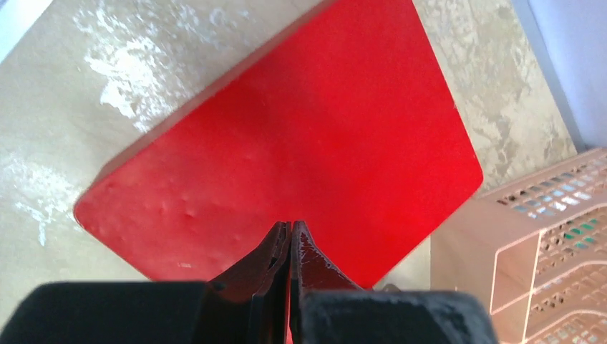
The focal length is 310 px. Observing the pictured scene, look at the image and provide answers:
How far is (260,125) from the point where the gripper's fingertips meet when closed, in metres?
0.074

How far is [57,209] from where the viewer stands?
222 mm

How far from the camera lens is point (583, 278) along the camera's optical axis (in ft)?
1.458

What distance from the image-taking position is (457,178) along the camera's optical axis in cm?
26.7

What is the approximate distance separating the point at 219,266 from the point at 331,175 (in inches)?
3.93

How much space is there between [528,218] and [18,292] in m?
0.472

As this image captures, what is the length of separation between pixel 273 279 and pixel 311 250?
26 millimetres

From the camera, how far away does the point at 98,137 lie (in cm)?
21.8

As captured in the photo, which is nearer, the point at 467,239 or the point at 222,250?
the point at 222,250

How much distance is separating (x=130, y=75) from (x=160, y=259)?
0.128 m

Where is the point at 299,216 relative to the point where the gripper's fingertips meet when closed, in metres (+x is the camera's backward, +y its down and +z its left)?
(-0.074, 0.005, -0.002)

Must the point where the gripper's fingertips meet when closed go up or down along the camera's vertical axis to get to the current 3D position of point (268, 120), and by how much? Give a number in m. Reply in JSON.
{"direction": "up", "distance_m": 0.059}

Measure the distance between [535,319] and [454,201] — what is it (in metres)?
0.261

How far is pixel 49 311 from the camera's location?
31 mm

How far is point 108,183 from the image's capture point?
0.169m

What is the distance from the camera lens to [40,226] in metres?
0.221

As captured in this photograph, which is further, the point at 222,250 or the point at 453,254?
the point at 453,254

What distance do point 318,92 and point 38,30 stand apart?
0.583ft

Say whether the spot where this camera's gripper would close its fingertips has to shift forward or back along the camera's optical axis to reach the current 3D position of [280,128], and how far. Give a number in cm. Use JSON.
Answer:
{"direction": "forward", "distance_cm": 4.9}

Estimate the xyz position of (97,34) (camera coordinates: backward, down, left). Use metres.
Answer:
(-0.200, -0.092, 0.138)

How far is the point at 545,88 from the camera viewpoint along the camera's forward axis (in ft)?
1.242

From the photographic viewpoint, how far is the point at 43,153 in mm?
209

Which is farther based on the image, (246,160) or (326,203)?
(326,203)

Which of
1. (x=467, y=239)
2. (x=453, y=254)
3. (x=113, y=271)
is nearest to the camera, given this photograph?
(x=113, y=271)

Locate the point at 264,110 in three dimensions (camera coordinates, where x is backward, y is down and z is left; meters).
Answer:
(-0.190, -0.040, 0.027)

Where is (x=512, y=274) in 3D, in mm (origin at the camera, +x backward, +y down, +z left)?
(-354, 115, -238)

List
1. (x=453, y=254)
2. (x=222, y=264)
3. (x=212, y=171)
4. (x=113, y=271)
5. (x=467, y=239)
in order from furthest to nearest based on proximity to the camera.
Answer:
(x=453, y=254) → (x=467, y=239) → (x=113, y=271) → (x=222, y=264) → (x=212, y=171)
